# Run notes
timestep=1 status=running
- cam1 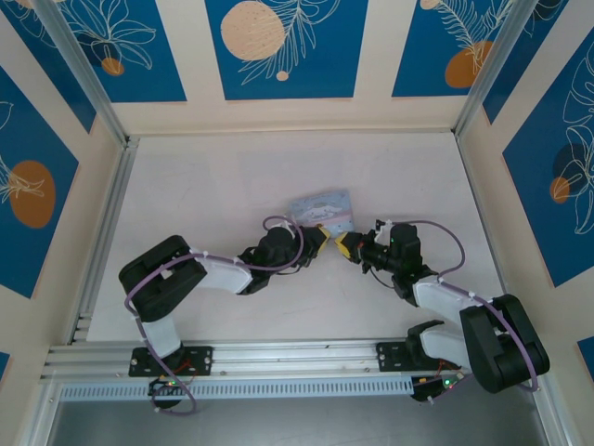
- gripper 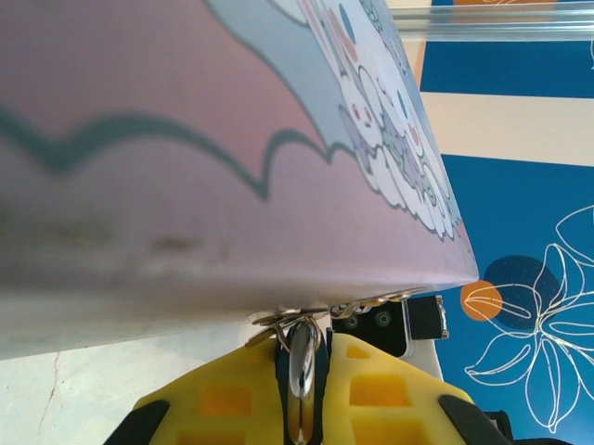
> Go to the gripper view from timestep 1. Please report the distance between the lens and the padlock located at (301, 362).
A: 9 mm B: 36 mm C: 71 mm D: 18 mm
C
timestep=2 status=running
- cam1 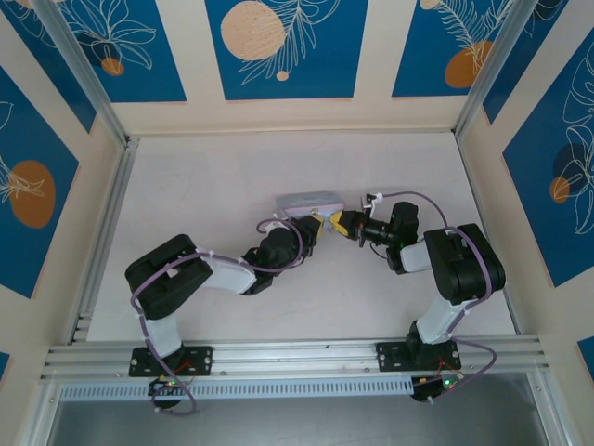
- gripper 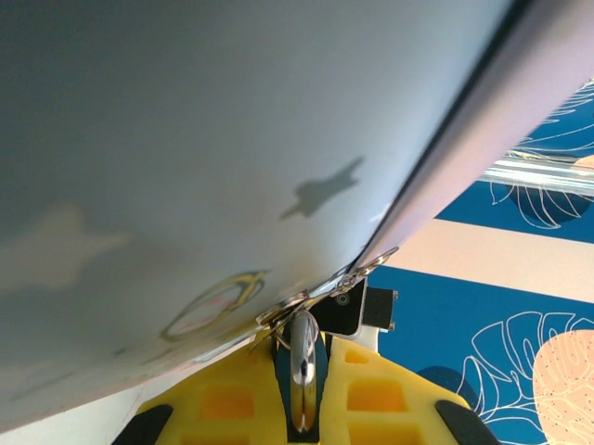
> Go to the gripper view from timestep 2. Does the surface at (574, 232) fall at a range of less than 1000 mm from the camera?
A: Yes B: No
A
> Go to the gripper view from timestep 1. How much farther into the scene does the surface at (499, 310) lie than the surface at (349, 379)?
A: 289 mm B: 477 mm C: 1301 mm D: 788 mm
B
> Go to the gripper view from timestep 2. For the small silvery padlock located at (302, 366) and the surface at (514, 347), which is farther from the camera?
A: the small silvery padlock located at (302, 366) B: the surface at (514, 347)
B
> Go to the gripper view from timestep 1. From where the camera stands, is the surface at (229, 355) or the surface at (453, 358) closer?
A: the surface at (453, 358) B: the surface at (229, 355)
B
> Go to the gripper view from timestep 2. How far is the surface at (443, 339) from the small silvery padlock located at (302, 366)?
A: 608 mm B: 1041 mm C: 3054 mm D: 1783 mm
A
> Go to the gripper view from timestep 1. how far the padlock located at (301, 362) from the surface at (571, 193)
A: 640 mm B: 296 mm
A
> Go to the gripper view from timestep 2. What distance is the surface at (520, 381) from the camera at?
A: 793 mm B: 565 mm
B
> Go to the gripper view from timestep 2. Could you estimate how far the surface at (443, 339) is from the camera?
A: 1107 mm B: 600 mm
B
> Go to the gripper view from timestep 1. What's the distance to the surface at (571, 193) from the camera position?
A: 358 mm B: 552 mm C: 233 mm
B
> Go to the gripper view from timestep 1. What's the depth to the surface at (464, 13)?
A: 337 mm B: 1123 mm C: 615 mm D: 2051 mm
C
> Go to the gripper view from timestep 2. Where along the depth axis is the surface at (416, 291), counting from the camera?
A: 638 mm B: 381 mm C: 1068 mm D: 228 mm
A
